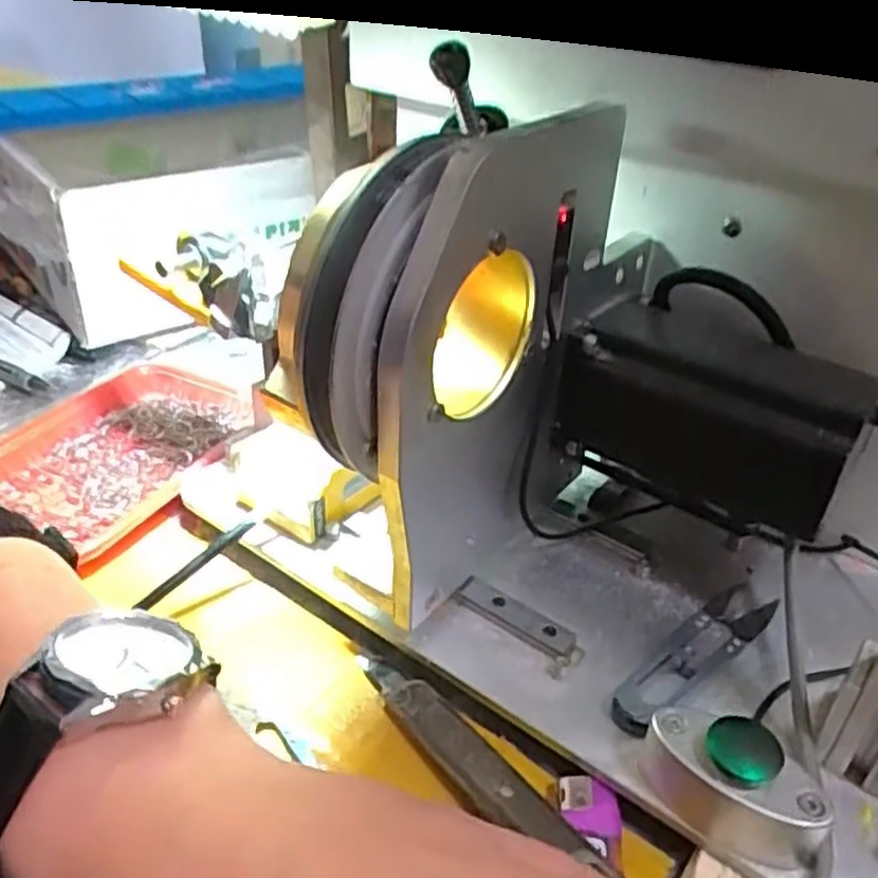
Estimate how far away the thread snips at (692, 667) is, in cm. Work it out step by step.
Endpoints: (622, 731), (776, 598)
True span ≈ 8.2 cm
Apparent span = √((776 - 622)² + (731 - 598)²) = 203 px
Focal length ≈ 790 px
Depth = focal length × true span / apparent span = 790 × 8.2 / 203 = 31.9 cm
